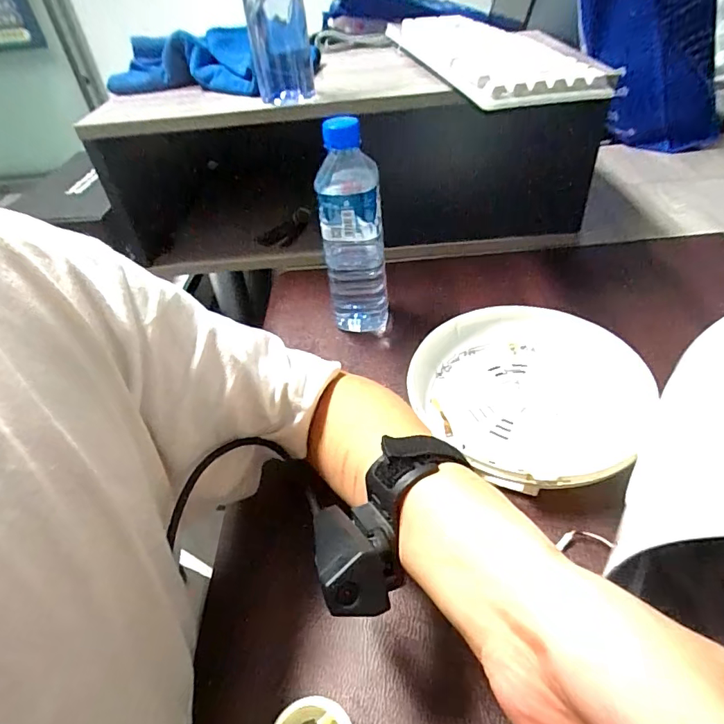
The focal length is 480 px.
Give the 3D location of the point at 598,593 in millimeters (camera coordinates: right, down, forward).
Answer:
(80, 79, 162)

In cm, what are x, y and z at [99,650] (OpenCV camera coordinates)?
(-10.7, 11.8, 19.5)

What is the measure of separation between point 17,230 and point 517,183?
552 millimetres

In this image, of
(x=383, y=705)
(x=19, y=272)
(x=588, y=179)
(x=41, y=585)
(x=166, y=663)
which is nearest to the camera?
(x=41, y=585)

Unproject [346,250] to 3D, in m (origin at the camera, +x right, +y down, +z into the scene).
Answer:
(-0.016, -0.113, 0.480)

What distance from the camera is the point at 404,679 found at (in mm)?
295

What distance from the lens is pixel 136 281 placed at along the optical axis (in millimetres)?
255

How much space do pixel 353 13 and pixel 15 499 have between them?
4.462 ft

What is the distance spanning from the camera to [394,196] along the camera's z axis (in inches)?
26.41

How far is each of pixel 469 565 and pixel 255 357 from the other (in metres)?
0.180

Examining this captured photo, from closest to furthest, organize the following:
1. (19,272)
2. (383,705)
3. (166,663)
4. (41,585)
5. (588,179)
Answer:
(41,585) → (19,272) → (166,663) → (383,705) → (588,179)

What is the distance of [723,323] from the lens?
290 millimetres

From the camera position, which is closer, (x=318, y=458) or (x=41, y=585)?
(x=41, y=585)

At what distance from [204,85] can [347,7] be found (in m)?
0.800

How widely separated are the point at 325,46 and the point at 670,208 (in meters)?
0.575

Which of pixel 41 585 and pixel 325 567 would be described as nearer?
pixel 41 585

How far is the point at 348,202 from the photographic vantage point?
0.436 m

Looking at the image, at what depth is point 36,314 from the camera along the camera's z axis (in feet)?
0.675

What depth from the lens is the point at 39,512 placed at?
0.182m

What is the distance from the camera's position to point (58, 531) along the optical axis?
187 mm

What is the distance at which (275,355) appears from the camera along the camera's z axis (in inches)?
13.07

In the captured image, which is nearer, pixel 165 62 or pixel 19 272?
pixel 19 272

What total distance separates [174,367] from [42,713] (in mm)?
153
